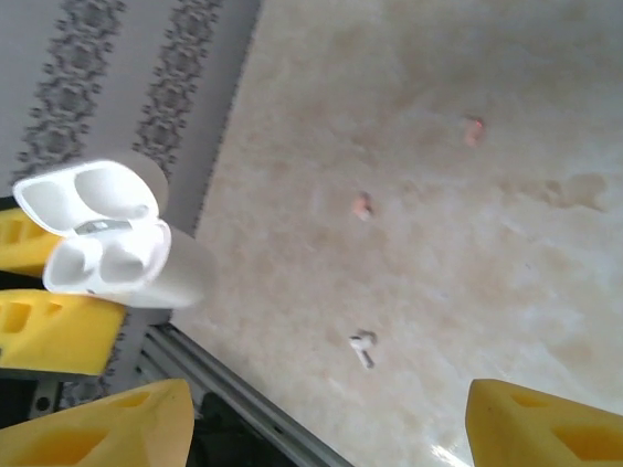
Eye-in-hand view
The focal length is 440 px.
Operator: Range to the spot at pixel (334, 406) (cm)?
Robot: 42 cm
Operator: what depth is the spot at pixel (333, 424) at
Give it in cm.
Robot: 42 cm
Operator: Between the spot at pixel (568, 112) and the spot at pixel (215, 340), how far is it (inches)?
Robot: 19 in
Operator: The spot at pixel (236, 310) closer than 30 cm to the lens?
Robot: no
